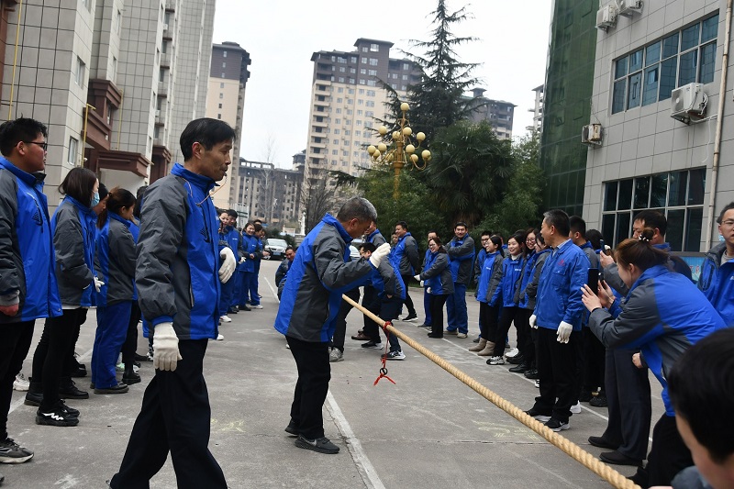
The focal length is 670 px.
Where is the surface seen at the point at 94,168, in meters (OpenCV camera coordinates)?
(-10.87, -3.04, 26.86)

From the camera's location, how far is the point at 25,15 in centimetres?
1800

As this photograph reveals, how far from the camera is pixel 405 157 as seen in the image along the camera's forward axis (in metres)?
29.0

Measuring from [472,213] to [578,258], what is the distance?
2354 centimetres

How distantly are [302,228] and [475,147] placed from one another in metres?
47.9

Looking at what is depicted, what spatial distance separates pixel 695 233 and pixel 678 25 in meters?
5.85

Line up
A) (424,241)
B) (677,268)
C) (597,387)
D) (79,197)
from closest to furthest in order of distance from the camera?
(677,268) < (79,197) < (597,387) < (424,241)

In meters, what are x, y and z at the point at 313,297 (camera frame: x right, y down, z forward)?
(-0.42, 0.42, 5.26)

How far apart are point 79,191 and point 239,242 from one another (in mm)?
9260

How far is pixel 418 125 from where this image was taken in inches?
1658

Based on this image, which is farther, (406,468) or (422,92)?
(422,92)

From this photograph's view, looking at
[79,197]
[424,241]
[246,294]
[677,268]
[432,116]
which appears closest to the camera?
[677,268]

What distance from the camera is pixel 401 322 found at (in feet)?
49.0

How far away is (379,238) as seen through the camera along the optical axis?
34.3ft

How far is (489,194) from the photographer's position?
2873 centimetres

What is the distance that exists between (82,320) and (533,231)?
6.37 metres

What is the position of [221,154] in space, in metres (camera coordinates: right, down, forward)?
(-0.82, -0.51, 3.78)

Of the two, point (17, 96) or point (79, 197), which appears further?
point (17, 96)

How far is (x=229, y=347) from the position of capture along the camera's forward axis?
982cm

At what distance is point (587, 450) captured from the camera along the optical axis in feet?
18.6

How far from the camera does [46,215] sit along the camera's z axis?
15.1ft

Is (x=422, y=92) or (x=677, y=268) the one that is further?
(x=422, y=92)

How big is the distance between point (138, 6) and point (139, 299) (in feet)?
108
